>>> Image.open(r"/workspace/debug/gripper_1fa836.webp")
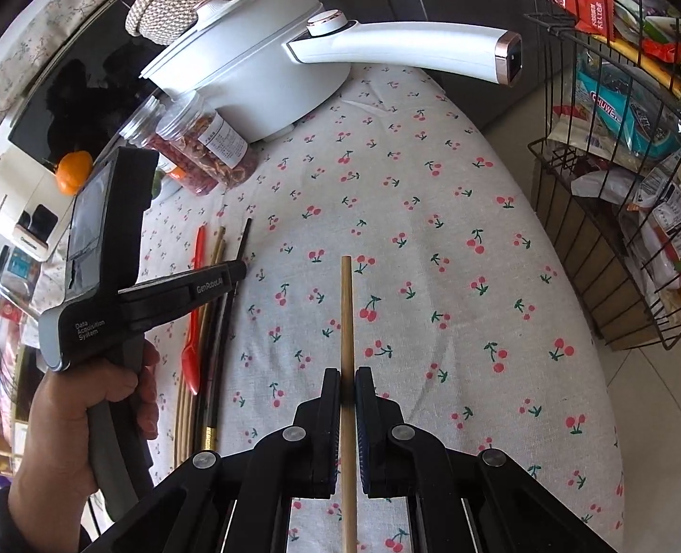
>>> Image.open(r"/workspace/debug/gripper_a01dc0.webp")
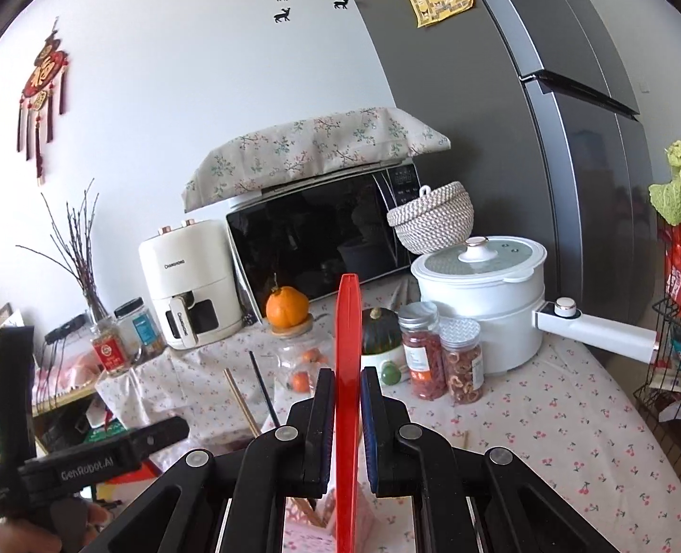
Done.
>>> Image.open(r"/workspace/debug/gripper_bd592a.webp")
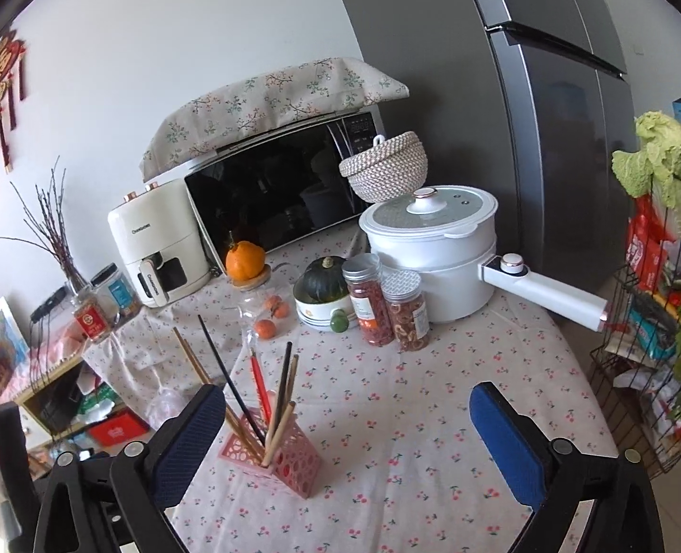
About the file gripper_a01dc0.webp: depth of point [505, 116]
51.1 cm.
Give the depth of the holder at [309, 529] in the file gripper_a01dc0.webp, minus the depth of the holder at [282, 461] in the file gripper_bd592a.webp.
-8.2 cm.
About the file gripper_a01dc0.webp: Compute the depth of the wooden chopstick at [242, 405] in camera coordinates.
25.8 cm.
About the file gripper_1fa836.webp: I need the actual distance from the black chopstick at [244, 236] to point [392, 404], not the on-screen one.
22.8 cm.
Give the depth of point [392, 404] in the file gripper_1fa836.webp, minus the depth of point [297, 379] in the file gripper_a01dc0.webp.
-43.0 cm.
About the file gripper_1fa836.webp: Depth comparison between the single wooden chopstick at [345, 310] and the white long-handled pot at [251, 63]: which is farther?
The white long-handled pot.
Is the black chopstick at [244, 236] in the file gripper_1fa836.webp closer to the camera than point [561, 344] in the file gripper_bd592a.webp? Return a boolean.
True
